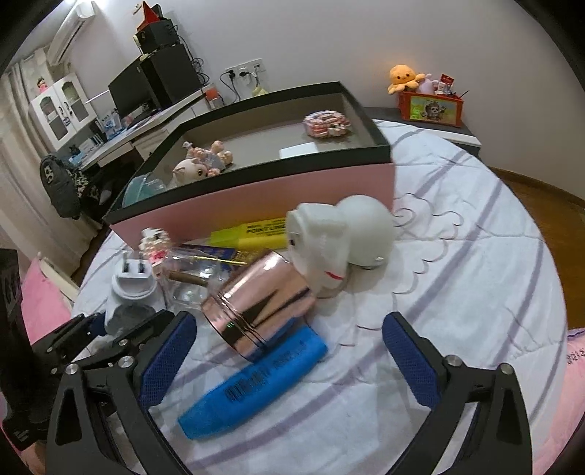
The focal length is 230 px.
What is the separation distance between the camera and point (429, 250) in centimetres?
13.6

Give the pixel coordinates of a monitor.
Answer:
(146,87)

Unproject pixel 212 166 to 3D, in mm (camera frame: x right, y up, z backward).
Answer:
(-89, 100, -245)

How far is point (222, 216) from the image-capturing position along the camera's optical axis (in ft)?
0.585

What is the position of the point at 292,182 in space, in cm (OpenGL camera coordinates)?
(0.3, 4.7, -15.0)

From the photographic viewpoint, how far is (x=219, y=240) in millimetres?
175

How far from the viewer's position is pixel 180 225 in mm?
189

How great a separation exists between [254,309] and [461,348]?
0.395 feet

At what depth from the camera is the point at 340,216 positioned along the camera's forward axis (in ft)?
0.382

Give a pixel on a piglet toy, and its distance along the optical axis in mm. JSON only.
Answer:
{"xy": [190, 169], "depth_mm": 223}

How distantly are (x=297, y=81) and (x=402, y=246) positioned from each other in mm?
1296

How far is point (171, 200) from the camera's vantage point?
16.7 cm

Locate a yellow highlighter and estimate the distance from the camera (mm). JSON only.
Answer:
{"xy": [248, 234], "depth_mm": 172}

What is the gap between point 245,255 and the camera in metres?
0.161

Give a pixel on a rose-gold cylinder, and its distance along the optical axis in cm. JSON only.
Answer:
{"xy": [259, 299], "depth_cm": 10.9}

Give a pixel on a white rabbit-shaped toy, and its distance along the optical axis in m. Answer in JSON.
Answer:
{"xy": [339, 240], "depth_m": 0.116}

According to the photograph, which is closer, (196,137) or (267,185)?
(267,185)

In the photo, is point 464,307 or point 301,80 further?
point 301,80

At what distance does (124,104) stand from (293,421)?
6.508 feet

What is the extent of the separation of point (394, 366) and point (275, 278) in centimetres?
8.2

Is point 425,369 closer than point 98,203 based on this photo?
Yes

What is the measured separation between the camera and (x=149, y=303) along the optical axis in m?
0.130

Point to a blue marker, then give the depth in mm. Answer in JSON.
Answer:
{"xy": [255, 380], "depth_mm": 107}
